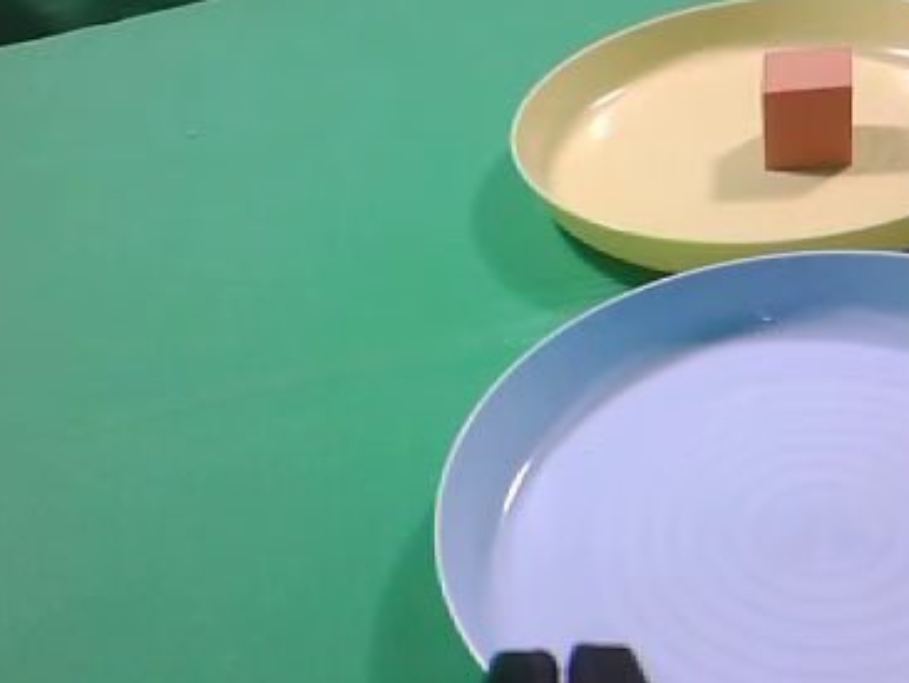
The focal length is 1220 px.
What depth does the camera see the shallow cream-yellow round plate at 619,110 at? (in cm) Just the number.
51.5
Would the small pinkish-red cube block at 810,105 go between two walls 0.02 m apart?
No
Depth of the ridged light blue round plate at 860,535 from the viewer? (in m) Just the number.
0.317
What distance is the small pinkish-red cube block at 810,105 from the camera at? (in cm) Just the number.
45.0
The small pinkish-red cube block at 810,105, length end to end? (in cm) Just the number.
4.7
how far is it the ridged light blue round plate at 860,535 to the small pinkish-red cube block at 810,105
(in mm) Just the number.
198
